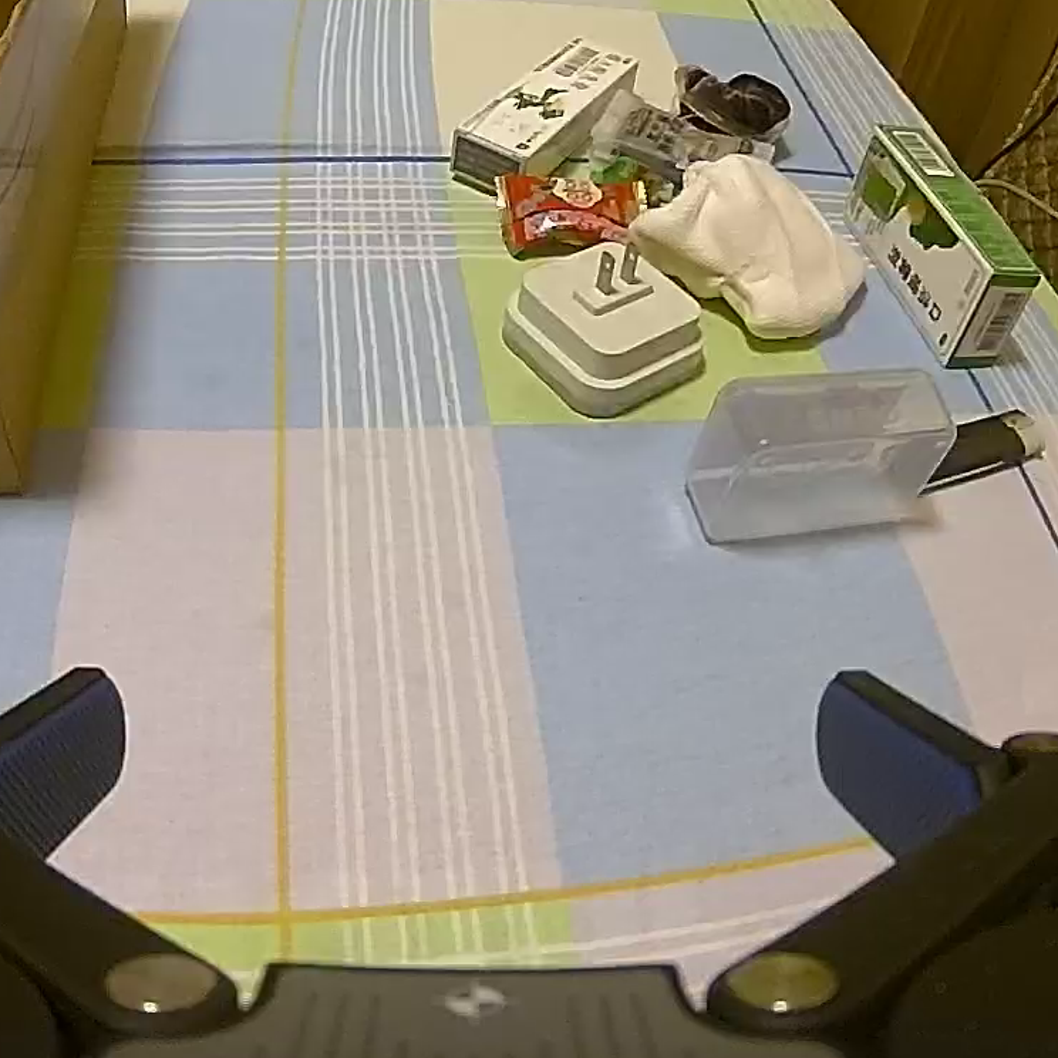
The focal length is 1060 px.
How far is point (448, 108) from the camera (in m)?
0.536
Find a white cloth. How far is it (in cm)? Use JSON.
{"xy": [764, 242], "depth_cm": 43.0}
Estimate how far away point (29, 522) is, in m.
0.335
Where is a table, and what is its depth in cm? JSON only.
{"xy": [275, 542], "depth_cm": 34.4}
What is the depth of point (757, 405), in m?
0.339
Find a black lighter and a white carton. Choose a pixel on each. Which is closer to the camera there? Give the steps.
Black lighter: pixel (977, 444), depth ≈ 40.2 cm
White carton: pixel (543, 100), depth ≈ 50.2 cm
Compare the depths: 40.2 < 50.2
Answer: black lighter
